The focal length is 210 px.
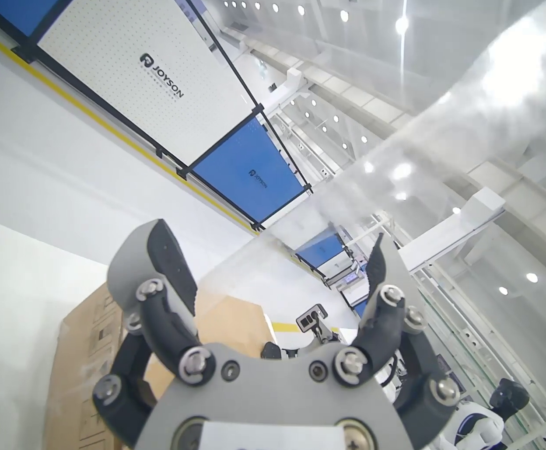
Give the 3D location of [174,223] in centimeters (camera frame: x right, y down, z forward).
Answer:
(-82.0, -1.5, 173.4)

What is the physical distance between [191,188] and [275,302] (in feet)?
5.47

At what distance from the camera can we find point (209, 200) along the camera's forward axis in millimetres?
2617

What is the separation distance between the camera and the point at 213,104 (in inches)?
78.27

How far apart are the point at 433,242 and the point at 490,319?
375.7 cm

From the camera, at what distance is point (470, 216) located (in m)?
6.11

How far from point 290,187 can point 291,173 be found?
243mm

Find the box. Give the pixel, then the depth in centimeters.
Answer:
(87, 343), 22.6 centimeters

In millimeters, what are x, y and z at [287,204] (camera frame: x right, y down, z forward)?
(235, -324, 3377)

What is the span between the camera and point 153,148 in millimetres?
2159

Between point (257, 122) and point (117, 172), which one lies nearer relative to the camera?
point (117, 172)

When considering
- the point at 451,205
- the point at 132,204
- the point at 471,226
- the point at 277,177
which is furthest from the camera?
the point at 451,205

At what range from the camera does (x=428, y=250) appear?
6.39 m

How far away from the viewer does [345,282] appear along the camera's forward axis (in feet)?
22.30

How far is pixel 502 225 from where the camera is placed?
598.6 cm

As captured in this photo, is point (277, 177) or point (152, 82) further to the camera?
point (277, 177)

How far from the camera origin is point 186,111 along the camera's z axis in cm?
194.9

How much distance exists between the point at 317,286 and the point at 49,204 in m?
4.99
